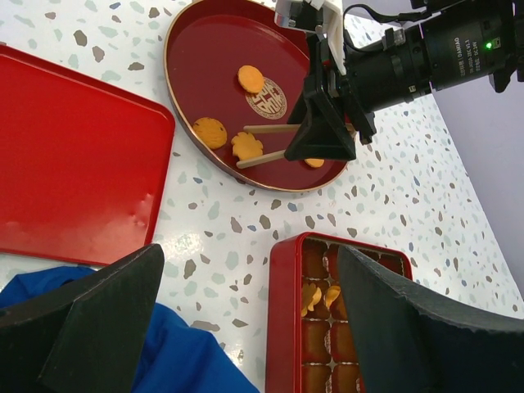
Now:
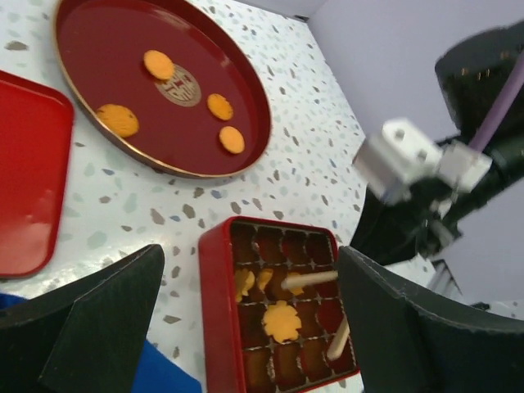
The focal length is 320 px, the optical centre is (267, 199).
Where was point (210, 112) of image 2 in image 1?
hidden
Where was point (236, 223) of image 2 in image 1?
[308, 238]
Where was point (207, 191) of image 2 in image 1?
[284, 203]
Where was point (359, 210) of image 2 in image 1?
[440, 233]
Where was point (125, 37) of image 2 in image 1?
[223, 52]
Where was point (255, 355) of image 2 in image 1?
[314, 370]
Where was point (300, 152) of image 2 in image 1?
[382, 168]
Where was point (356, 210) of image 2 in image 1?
[437, 234]
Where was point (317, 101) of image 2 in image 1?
[406, 112]
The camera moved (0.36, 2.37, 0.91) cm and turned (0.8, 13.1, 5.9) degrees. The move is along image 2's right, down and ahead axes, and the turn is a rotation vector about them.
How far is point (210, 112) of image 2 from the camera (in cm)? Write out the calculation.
In image 1: hidden, so can't triangulate
Depth ≈ 45.6 cm
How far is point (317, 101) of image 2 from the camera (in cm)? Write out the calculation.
In image 1: (406, 112)
Lens distortion: small
With the camera's turn undone = (406, 112) rotated by (-0.8, -13.1, -5.9) degrees = (317, 113)
Parallax in y = 113 - 101 = 12 px
Pixels from centre = 113 - 199 = -86 px
Depth = (focal length · move down - pixels from centre · move ahead) / parallax = (320 · 2.37 - (-86) · 0.91) / 12 = (758.4 - (-78.26)) / 12 = 836.66 / 12 = 69.7 cm
